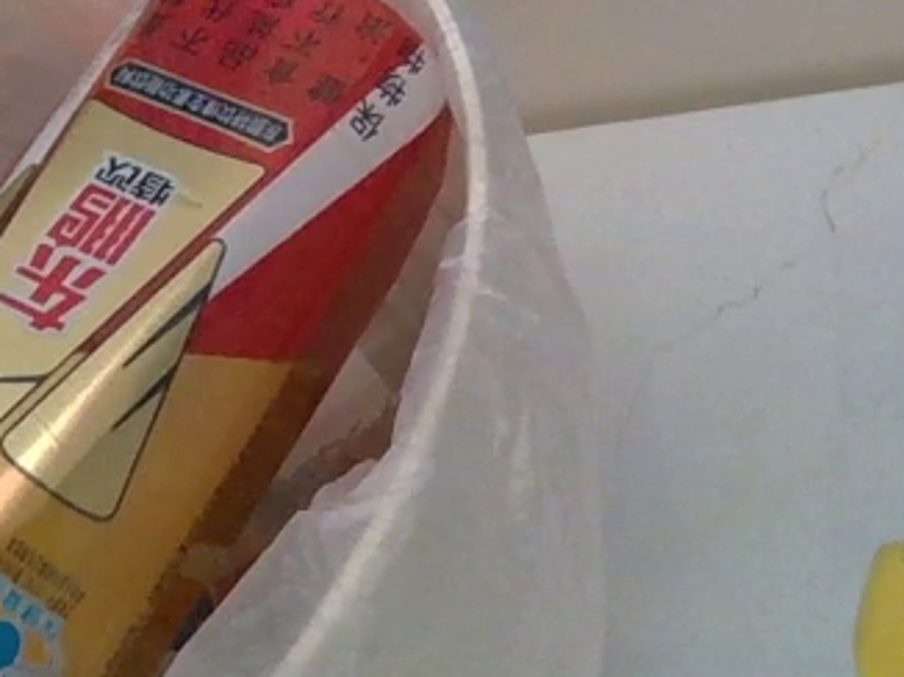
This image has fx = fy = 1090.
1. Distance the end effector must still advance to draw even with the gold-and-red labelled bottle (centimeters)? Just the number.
9.6
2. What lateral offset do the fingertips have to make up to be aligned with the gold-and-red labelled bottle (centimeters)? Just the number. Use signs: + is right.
-1.0
